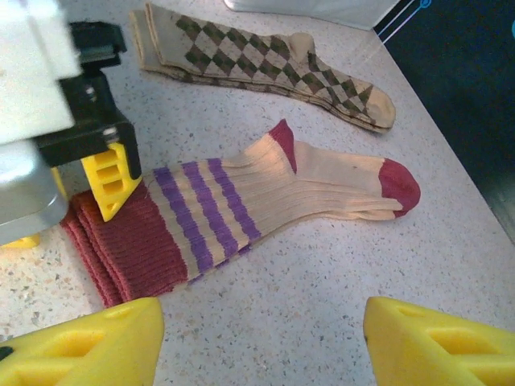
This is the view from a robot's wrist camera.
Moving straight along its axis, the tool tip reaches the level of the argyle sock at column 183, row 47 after 9.7 inches.
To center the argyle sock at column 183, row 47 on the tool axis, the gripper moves 2.8 inches to the left and 2.7 inches up.
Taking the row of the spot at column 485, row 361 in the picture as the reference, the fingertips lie above it.
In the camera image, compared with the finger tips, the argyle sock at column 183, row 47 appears higher.
